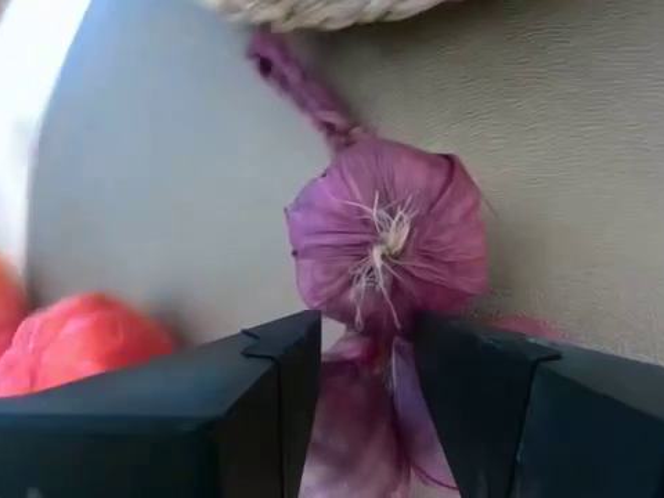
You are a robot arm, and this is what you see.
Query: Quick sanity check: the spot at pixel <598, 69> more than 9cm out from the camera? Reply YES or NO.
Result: YES.
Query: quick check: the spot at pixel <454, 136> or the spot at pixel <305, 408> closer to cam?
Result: The spot at pixel <305, 408>.
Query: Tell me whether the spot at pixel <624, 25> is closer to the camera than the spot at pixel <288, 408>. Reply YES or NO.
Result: NO.
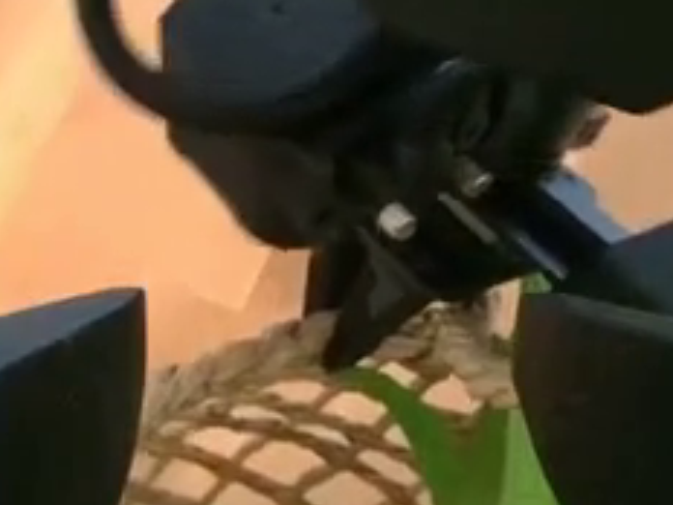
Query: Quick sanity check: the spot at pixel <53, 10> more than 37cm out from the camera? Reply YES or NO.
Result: YES.
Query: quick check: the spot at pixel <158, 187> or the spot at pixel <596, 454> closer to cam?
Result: The spot at pixel <596, 454>.
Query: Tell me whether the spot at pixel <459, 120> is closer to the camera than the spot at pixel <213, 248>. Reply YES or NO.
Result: YES.
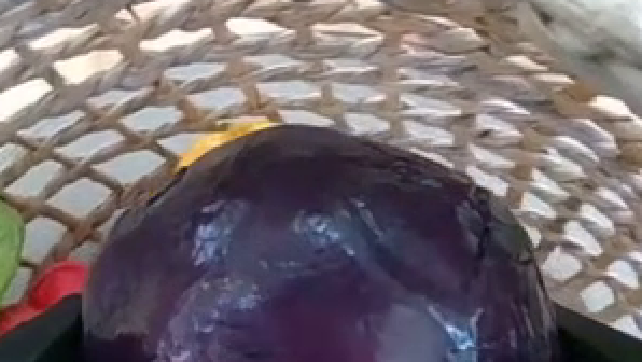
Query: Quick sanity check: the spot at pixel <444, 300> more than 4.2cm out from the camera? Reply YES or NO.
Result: YES.
